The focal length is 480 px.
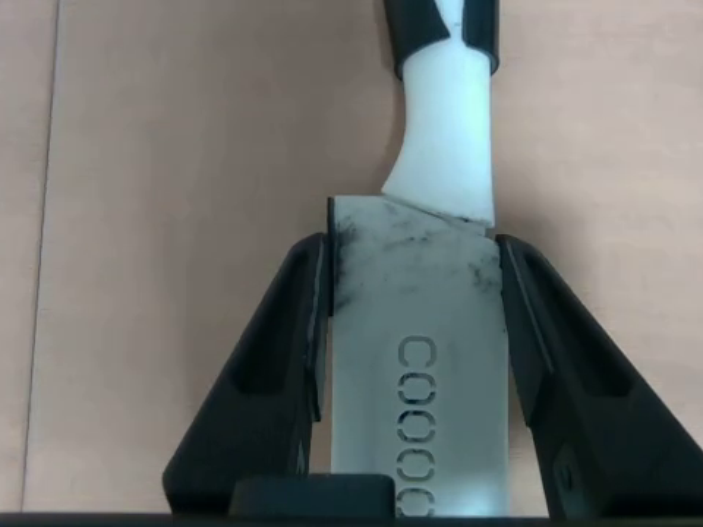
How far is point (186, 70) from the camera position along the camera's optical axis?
0.17 metres

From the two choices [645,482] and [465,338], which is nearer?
[645,482]

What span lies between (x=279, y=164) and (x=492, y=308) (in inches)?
3.31

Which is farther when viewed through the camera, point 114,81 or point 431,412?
point 114,81

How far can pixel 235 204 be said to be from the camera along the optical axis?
15.7cm

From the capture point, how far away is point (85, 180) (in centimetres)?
16.0

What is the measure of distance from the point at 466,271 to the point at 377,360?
0.03 metres

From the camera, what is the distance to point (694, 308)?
144 millimetres

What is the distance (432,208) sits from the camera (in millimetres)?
127

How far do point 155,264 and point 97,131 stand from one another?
0.05 metres

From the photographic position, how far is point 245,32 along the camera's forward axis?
0.17m

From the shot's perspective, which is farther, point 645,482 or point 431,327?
point 431,327

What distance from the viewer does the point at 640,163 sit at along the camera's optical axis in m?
0.15

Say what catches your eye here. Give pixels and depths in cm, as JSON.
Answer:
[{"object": "handle", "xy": [445, 88], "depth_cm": 13.3}, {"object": "knife blade", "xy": [416, 322], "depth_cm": 11.9}]

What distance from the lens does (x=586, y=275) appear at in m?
0.15

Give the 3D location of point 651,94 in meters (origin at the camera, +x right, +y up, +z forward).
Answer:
(0.102, 0.058, 0.156)

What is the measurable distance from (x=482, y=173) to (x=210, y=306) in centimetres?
9.1

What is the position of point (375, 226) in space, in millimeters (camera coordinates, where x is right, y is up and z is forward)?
(7, 10, 126)
